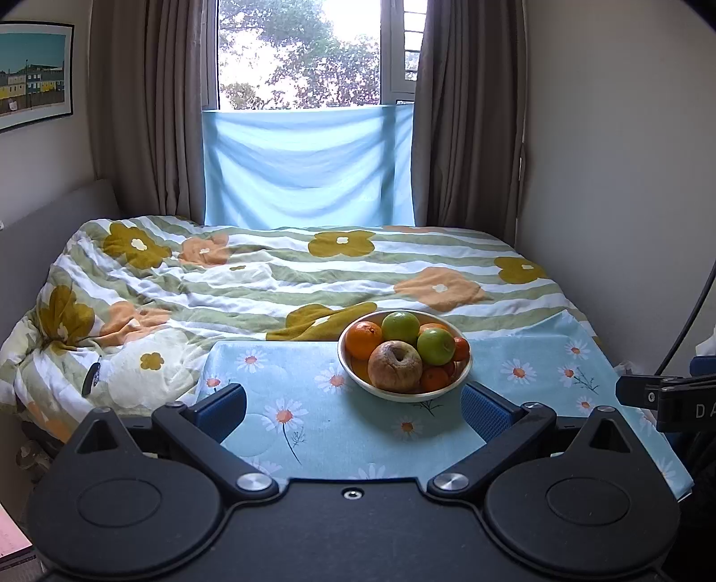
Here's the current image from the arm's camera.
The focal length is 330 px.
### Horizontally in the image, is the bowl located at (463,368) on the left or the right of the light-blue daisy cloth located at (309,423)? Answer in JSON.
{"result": "right"}

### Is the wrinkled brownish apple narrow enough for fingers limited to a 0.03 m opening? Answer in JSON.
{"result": false}

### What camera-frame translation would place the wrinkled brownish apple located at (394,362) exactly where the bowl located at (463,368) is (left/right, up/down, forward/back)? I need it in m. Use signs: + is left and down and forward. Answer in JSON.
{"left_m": -0.108, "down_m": 0.018, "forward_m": 0.043}

